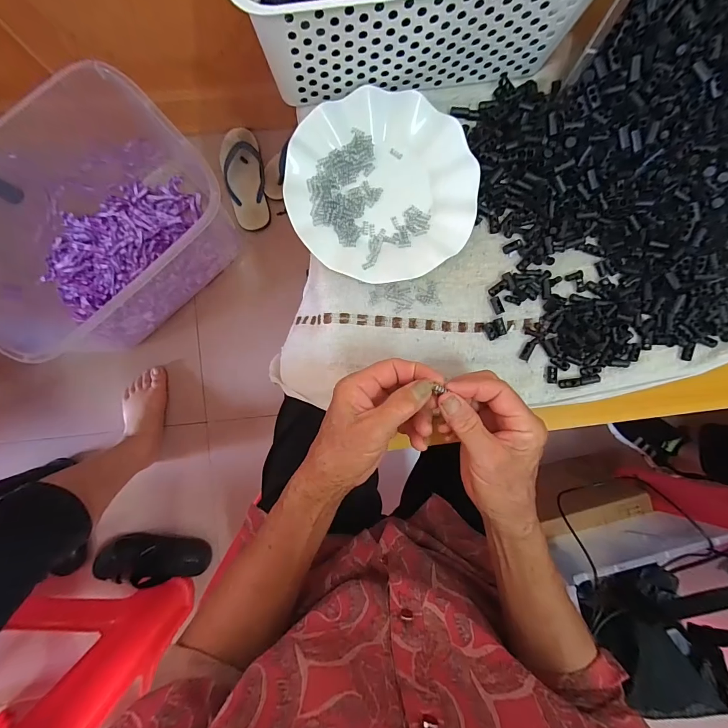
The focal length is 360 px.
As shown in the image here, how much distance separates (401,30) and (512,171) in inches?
6.14

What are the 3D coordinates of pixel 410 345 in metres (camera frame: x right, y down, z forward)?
(0.048, -0.019, 0.365)

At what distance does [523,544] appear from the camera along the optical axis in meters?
0.293

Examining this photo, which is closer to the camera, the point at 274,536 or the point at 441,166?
the point at 274,536

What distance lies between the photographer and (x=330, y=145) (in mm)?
352

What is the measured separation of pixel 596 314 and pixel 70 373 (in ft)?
3.383

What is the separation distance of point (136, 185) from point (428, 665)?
3.298 ft

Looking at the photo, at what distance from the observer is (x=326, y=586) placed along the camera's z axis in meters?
0.357

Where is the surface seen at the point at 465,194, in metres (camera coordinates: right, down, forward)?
(0.100, -0.166, 0.349)

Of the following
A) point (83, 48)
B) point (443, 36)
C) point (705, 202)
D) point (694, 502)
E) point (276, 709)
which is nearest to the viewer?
point (276, 709)

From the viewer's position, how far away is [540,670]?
0.316 meters

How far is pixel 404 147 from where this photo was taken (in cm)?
36.0

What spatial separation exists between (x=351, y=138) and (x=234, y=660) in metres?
0.480

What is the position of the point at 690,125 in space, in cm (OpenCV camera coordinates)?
(28.9, -21.1, 31.5)

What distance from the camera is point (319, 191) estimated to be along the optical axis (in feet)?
1.148

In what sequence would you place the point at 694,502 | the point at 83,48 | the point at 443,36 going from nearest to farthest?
the point at 443,36, the point at 83,48, the point at 694,502

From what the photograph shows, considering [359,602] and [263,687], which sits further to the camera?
[359,602]

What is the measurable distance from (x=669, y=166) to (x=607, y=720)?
478 millimetres

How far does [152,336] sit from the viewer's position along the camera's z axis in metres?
0.806

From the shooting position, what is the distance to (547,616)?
12.26 inches

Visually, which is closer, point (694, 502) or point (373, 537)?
point (373, 537)

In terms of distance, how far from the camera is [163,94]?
0.696 m

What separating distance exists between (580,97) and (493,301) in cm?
18.9
